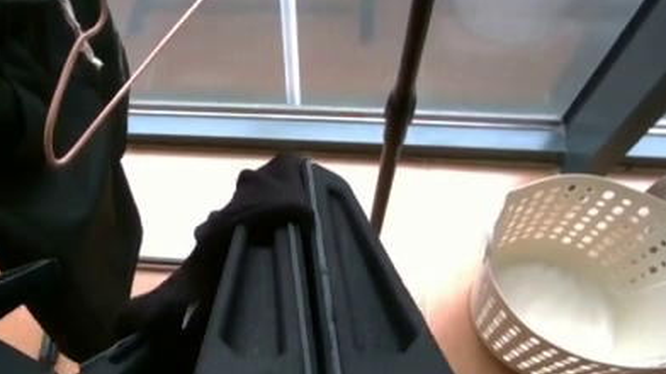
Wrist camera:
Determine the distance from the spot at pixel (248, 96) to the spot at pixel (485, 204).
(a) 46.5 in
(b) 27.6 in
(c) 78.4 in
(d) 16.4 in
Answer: (b)
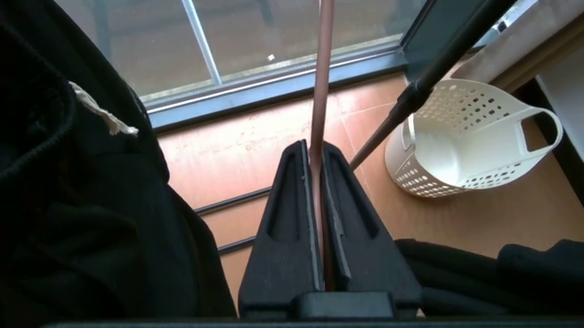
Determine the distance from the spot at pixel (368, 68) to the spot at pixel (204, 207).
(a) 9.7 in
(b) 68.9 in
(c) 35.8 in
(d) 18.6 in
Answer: (c)
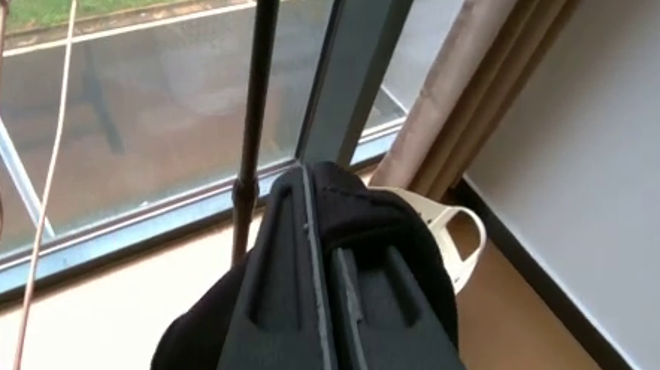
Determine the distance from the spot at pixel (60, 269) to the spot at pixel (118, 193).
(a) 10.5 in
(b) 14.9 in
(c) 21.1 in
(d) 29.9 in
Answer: (a)
